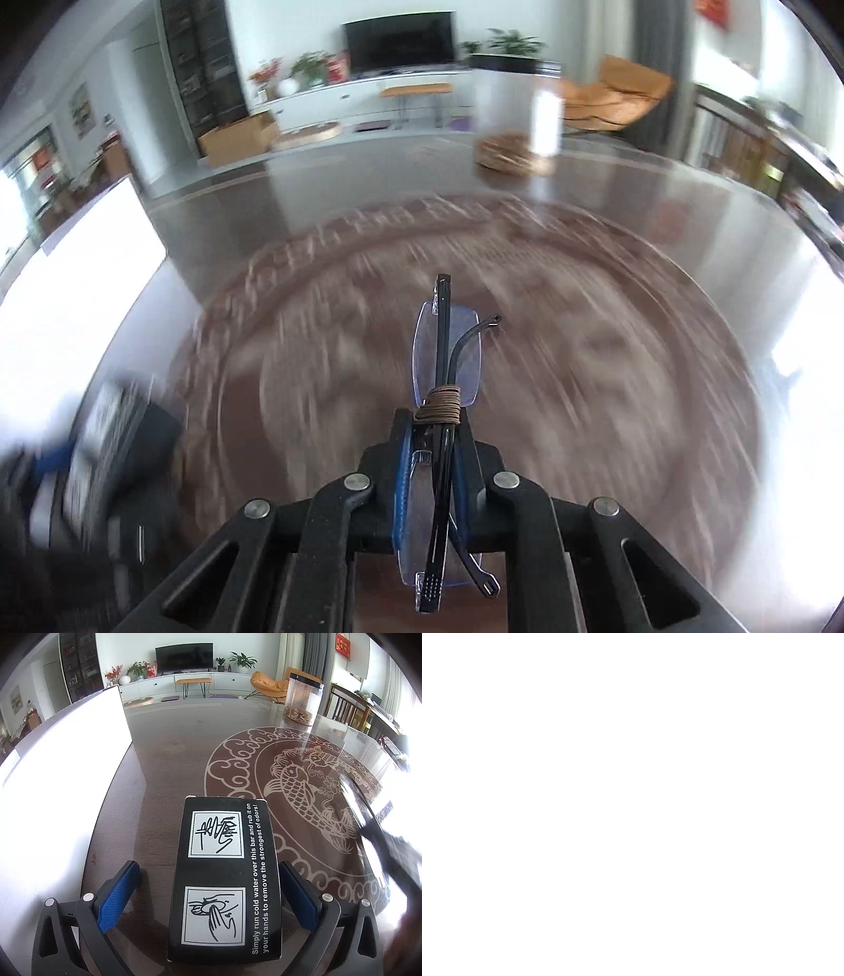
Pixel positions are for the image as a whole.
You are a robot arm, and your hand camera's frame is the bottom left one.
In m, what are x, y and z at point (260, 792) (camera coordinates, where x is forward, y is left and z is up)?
(0.158, -0.055, 0.025)

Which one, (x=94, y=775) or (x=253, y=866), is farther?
(x=94, y=775)

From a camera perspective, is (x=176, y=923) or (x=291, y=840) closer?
(x=176, y=923)

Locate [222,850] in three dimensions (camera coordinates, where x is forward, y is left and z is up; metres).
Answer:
(0.087, -0.008, -0.019)

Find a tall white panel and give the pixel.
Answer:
(66,760)

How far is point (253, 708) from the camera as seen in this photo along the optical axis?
1.048 feet

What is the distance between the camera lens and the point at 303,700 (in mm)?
249

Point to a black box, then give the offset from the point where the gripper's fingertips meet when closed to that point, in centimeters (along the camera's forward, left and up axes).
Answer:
(224,871), offset (-5.0, -0.9, 0.6)

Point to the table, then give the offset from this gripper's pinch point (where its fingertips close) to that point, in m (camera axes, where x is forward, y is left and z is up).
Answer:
[171,752], offset (0.071, 0.047, 0.120)

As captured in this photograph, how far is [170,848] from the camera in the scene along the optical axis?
0.412ft

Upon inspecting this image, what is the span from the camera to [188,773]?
175 millimetres

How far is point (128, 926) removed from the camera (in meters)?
0.088

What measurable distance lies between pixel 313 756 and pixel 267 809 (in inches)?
7.32

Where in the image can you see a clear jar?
(303, 702)

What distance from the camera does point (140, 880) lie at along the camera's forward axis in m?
0.110

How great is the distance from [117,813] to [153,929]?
113mm

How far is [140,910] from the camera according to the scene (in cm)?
9.6

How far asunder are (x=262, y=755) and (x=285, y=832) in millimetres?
115

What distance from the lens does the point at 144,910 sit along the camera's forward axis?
0.318ft

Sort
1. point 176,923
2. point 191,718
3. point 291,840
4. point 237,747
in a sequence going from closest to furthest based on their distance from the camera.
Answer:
point 176,923 → point 291,840 → point 237,747 → point 191,718
